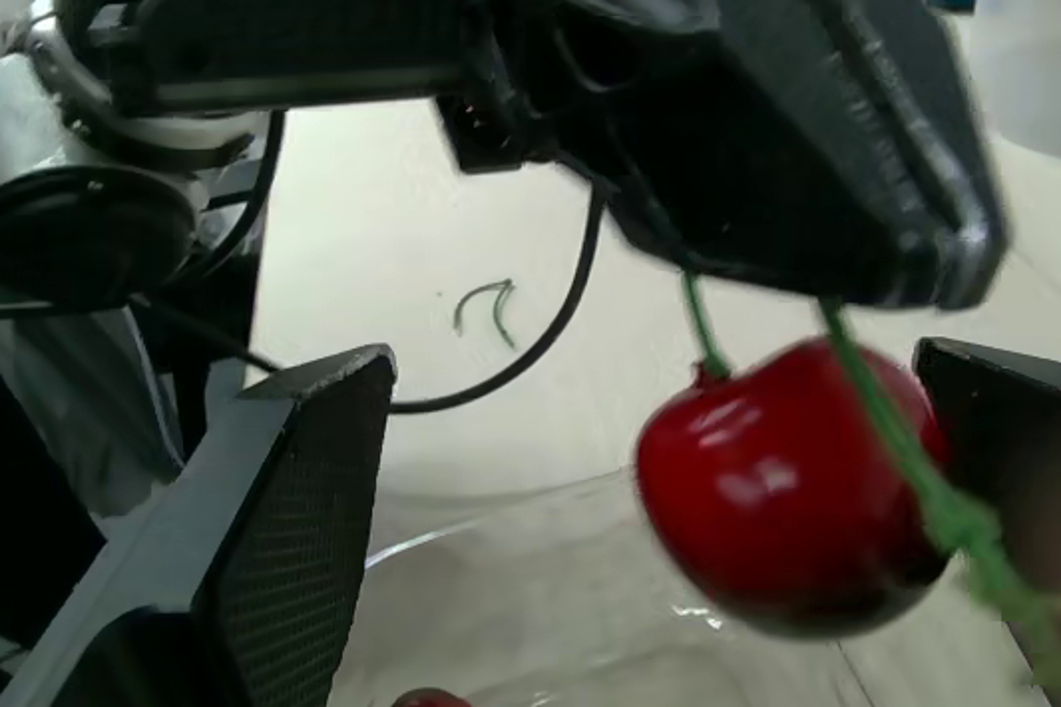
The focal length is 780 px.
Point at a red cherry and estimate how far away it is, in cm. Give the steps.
Position in the image: (775, 496)
Opposite edges: (709, 380), (851, 631)
Span in the image = sqrt((851 - 709)^2 + (631 - 380)^2) = 288 px
Real span: about 3.0 cm
Depth = focal length * real span / span in the image = 780 * 3.0 / 288 = 8.1 cm
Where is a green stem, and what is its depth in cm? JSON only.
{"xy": [960, 522], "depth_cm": 7.2}
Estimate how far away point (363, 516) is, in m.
0.088
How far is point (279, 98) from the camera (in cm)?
11.3
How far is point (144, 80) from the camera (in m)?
0.106
